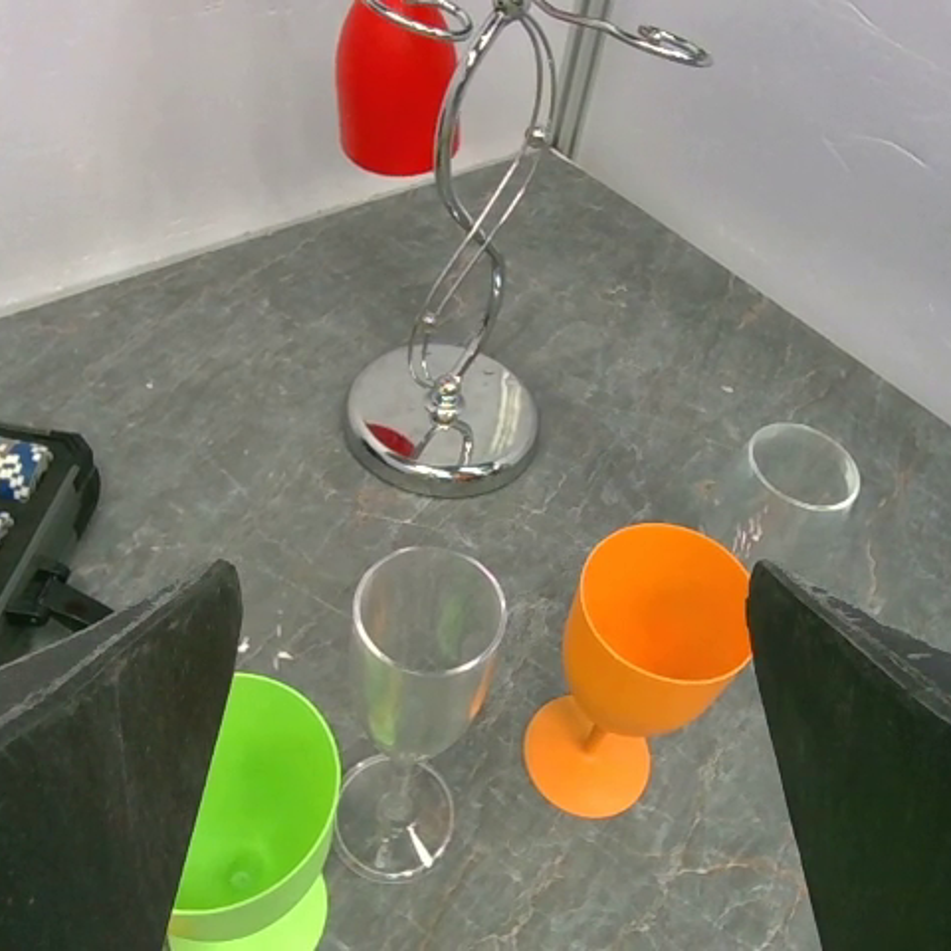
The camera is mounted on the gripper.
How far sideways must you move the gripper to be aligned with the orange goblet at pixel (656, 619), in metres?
Right 0.076 metres
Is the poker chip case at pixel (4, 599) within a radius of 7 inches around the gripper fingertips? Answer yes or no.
No
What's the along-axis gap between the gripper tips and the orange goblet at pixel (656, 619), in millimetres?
Roughly 136 millimetres
